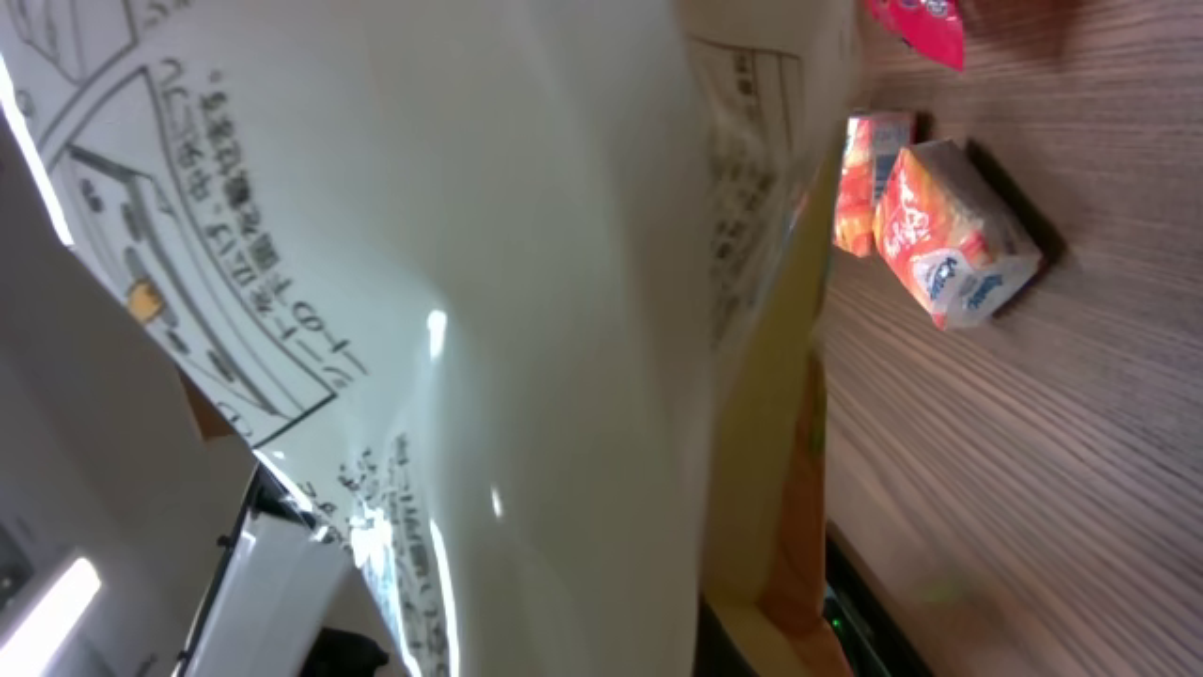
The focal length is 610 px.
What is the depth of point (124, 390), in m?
2.031
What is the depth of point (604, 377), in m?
0.068
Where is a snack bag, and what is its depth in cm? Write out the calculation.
Pixel: (959, 251)
Endpoints: (894, 170), (1003, 304)
Size in the image = √((1003 - 894)² + (304 - 170)²) = 173 px
Real size ≈ 7.5 cm
Depth = focal length × real size / size in the image = 610 × 7.5 / 173 = 26.4 cm
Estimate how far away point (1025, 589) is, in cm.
28.8
